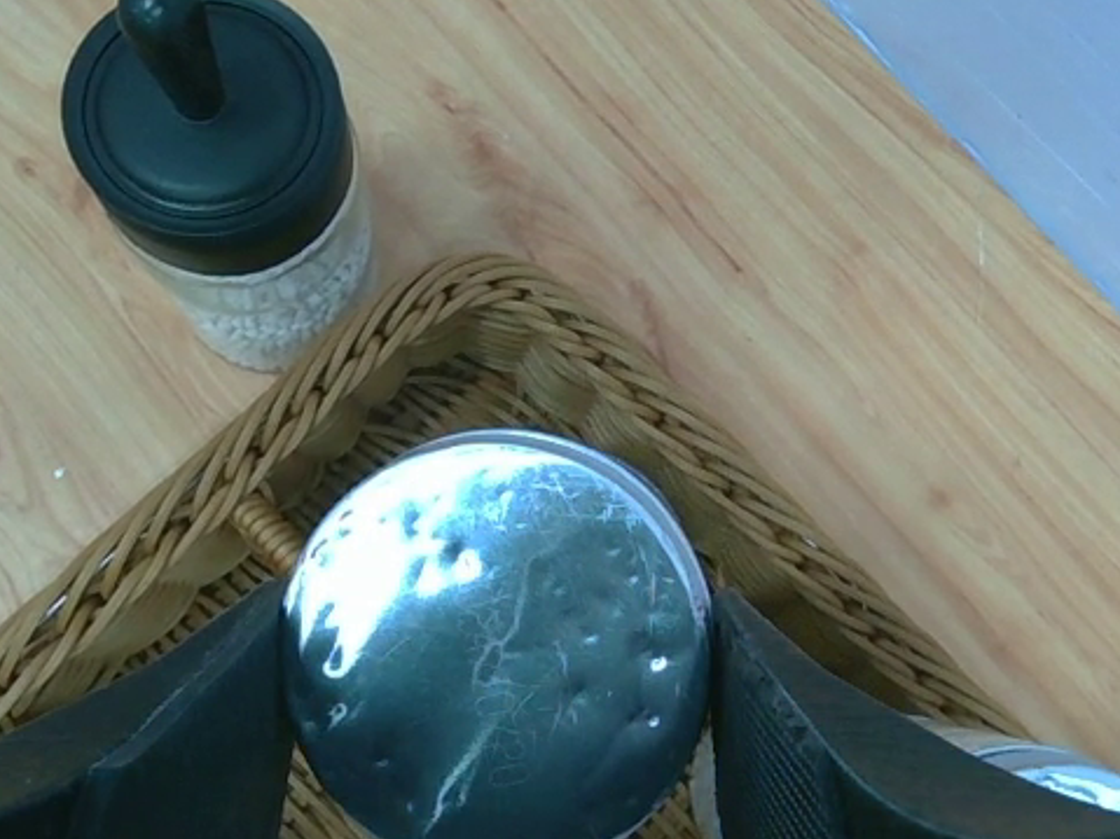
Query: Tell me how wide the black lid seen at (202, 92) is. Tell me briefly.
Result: Maybe 6.4 cm.
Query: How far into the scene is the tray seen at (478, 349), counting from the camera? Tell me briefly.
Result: That's 30.1 cm.
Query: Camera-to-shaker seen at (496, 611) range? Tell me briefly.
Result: Maybe 12.5 cm.
